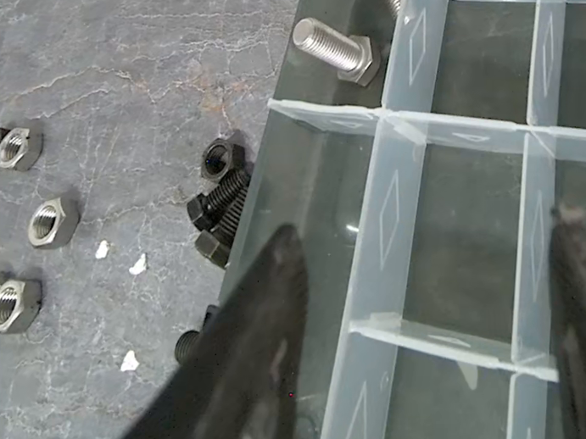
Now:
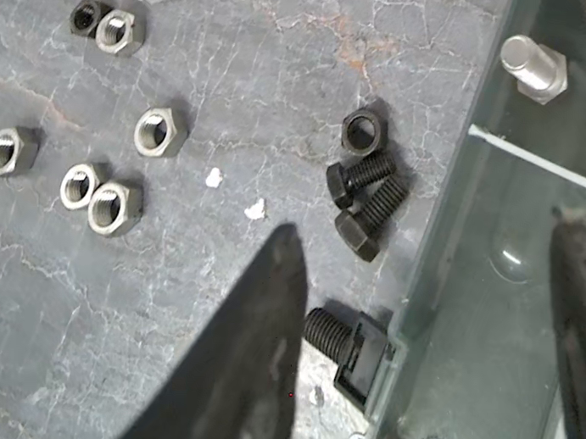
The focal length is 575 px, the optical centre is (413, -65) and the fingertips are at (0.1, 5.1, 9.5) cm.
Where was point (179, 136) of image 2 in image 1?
[69, 220]
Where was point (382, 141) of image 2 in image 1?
[236, 163]
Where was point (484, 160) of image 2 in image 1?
[319, 150]
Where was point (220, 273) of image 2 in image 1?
[110, 335]
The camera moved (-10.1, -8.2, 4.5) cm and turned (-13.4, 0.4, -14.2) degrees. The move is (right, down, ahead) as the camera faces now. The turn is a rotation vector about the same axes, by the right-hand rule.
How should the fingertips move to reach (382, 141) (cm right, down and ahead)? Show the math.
In image 1: (236, 163)
Lens distortion: small
Without the rotation = (236, 163) rotated by (13.4, -0.4, 14.2) degrees = (209, -27)
Parallax in x = 209 - 382 = -173 px
Pixels from centre = 209 - 413 = -204 px
Depth = (focal length · move right - pixels from centre · move ahead) / parallax = (575 · (-10.1) - (-204) · 4.5) / (-173) = (-5807.5 - (-918)) / (-173) = -4889.5 / (-173) = 28.3 cm
Right of the camera ≈ -1.6 cm
Down from the camera ≈ 9.5 cm
Offset = (right, down, depth) - fingertips = (-1.6, 9.5, 28.3) - (0.1, 5.1, 9.5) = (-1.7, 4.4, 18.8) cm
Between the fingers? no
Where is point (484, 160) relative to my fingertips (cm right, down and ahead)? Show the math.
In image 1: (319, 150)
Lens distortion: small
Without the rotation = (319, 150) rotated by (13.4, -0.4, 14.2) degrees = (289, -20)
Parallax in x = 289 - 484 = -195 px
Pixels from centre = 289 - 413 = -124 px
Depth = (focal length · move right - pixels from centre · move ahead) / parallax = (575 · (-10.1) - (-124) · 4.5) / (-195) = (-5807.5 - (-558)) / (-195) = -5249.5 / (-195) = 26.9 cm
Right of the camera ≈ 3.3 cm
Down from the camera ≈ 9.8 cm
Offset = (right, down, depth) - fingertips = (3.3, 9.8, 26.9) - (0.1, 5.1, 9.5) = (3.2, 4.7, 17.4) cm
Between the fingers? no
